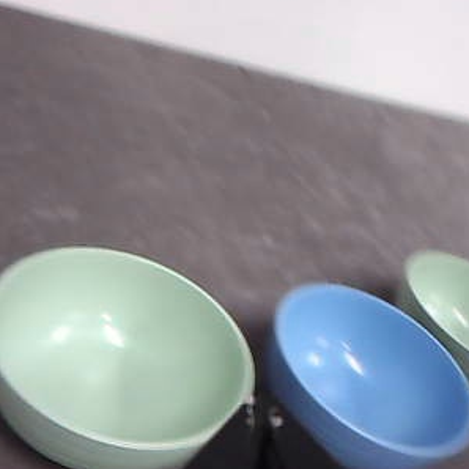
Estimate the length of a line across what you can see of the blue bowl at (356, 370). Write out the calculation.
Real size ≈ 13.2 cm
Edge pixels: (284, 297), (443, 456)
Apparent size = √((443 - 284)² + (456 - 297)²) = 225 px
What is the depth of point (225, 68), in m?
0.867
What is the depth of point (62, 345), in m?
0.397
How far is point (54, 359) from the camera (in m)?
0.390
